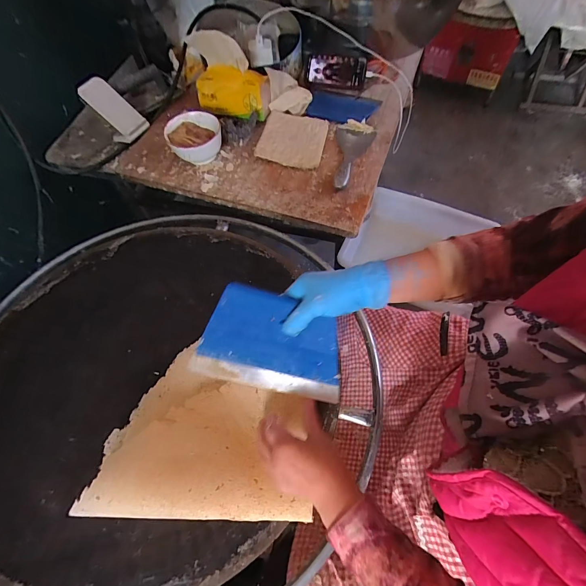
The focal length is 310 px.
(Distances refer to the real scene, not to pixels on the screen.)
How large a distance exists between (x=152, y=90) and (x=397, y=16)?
0.648 meters

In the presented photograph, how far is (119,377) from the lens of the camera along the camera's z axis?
0.513m

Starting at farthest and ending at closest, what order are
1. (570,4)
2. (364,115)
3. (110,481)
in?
(570,4), (364,115), (110,481)

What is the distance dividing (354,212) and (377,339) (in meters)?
0.271

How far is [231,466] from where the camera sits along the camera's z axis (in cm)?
39.8

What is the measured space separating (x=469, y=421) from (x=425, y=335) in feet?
1.282

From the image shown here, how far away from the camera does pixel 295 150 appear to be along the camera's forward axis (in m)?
0.759

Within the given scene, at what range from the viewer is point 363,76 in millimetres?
857

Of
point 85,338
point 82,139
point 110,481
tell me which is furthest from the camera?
point 82,139

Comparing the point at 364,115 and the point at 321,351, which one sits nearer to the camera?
the point at 321,351

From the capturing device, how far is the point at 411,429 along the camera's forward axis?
1.602 feet

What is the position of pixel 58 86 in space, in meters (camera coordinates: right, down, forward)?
(-0.622, -0.547, 0.987)

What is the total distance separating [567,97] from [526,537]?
7.332 ft

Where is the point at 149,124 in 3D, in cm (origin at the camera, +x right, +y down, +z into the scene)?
(-35.1, -41.4, 88.4)

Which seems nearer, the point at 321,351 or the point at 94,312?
the point at 321,351

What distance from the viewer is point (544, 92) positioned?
1.569 m

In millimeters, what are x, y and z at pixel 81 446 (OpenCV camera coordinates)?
(-297, 223, 460)

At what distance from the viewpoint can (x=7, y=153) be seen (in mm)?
846

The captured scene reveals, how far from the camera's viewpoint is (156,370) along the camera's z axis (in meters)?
0.512

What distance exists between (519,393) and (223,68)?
88.2 centimetres

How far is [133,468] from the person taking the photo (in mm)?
382

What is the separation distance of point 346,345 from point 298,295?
354 mm
